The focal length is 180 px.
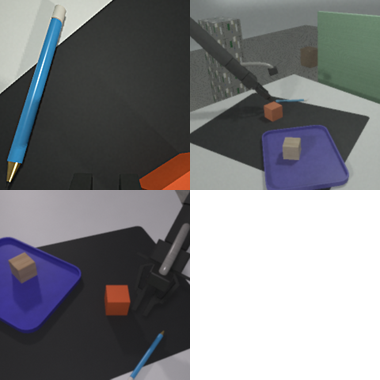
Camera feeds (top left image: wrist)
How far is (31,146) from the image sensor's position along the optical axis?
124mm

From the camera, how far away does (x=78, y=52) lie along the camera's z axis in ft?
0.507

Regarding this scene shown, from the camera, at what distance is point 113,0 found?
6.98 inches

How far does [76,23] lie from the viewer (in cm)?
16.5

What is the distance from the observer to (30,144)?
0.124m

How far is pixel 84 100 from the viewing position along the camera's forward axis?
0.139m

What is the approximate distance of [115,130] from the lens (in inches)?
5.21

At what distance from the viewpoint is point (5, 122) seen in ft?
0.424

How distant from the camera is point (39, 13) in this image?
0.543 feet

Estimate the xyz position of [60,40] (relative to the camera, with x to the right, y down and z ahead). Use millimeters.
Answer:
(-26, -40, 158)
